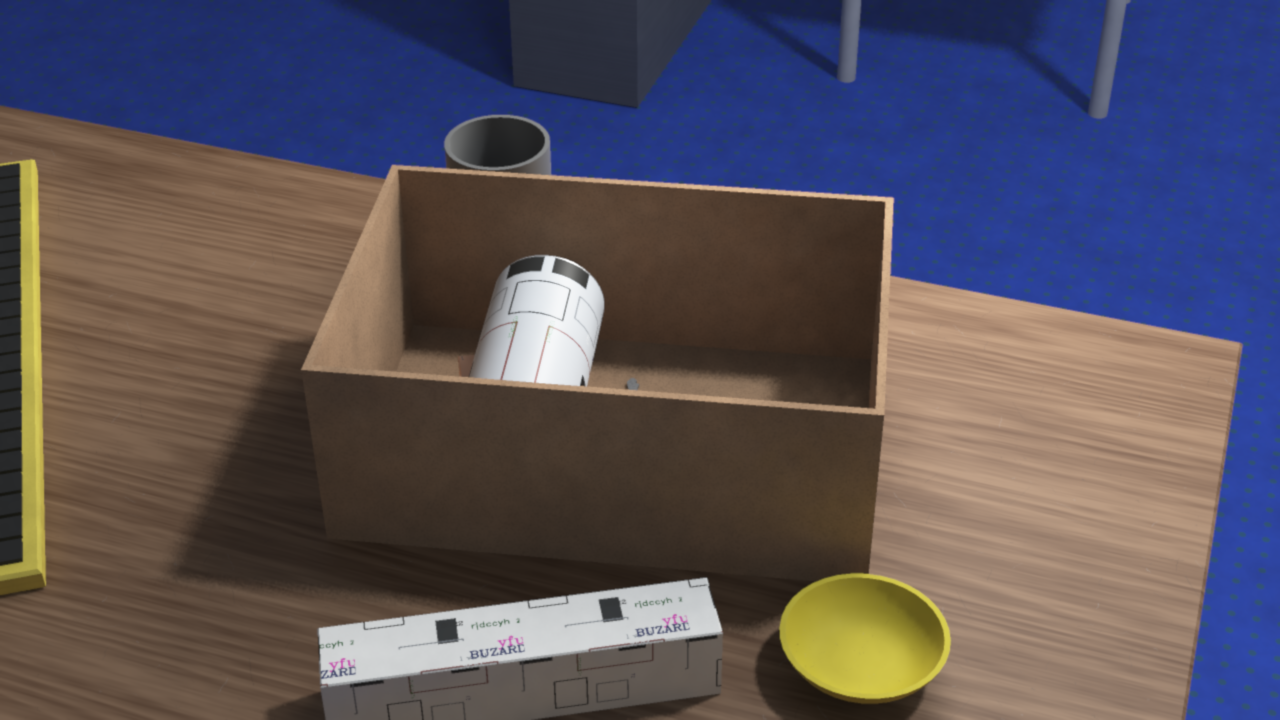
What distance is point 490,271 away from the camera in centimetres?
114.1

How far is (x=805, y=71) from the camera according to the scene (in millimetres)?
2838

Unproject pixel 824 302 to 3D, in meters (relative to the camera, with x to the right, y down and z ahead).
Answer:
(0.113, -0.035, 1.123)

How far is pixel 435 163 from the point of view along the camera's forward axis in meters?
2.63

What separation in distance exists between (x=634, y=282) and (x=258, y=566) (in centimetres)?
28.9

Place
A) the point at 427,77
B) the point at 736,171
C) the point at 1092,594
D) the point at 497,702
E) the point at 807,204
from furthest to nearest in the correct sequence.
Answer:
1. the point at 427,77
2. the point at 736,171
3. the point at 807,204
4. the point at 1092,594
5. the point at 497,702

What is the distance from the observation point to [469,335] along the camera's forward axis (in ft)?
3.83

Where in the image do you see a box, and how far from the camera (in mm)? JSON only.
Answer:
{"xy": [527, 657], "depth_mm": 894}

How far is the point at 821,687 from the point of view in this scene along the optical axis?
0.91 meters

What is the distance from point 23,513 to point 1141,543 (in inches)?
24.44

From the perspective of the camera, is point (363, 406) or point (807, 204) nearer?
point (363, 406)

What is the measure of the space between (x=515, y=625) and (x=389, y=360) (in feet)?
0.86

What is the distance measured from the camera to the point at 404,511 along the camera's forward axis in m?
1.00

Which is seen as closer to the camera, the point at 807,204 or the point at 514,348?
the point at 514,348

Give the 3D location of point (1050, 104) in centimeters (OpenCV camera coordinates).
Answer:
(61.5, -38.3, 275.4)

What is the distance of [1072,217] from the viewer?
2.52 m

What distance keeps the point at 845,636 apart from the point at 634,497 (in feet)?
0.43

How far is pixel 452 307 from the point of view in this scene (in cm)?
116.3
